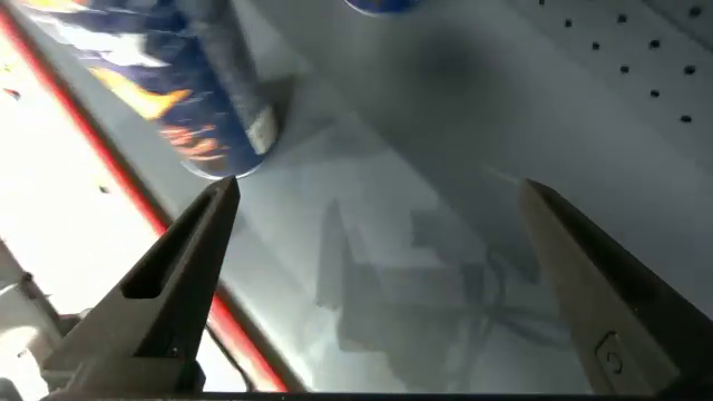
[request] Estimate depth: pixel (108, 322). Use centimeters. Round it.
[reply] 7 centimeters
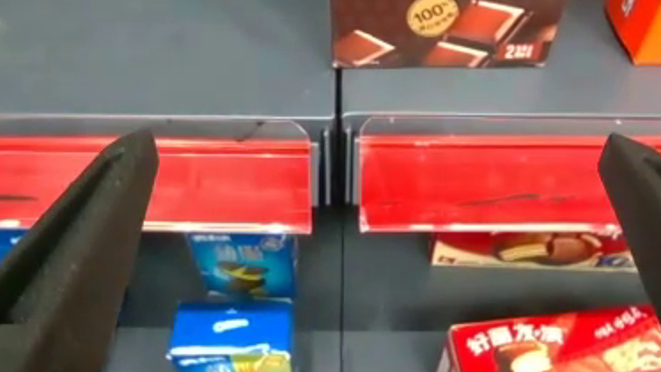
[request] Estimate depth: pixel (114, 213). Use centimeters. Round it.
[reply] 10 centimeters
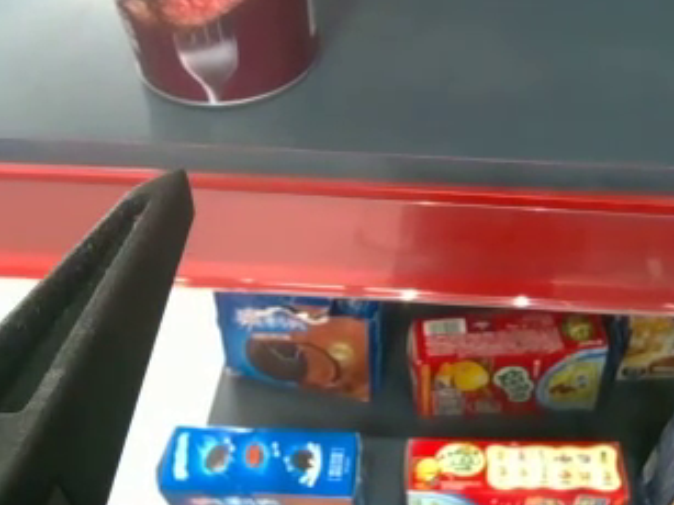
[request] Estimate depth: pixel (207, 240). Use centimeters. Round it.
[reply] 23 centimeters
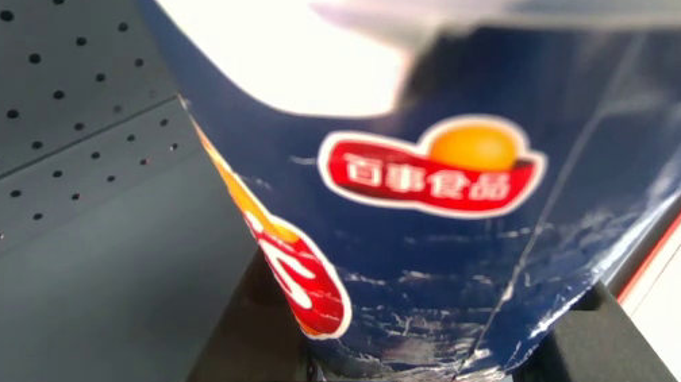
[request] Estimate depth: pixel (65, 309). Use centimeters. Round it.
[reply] 27 centimeters
